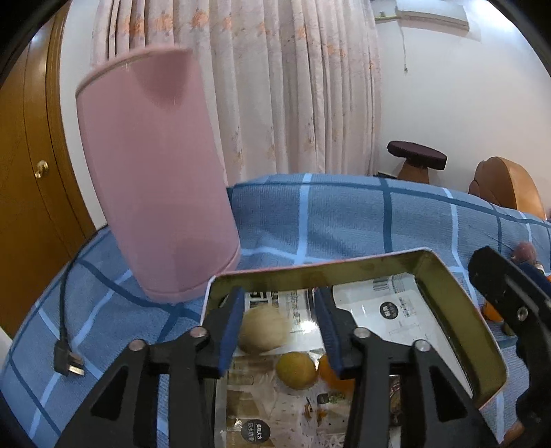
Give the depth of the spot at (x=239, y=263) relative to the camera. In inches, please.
9.3 inches
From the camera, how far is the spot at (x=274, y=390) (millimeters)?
120 millimeters
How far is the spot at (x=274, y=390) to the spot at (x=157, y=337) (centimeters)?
11.3 centimeters
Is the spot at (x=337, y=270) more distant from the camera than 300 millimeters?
no
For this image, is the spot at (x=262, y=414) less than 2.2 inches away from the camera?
no
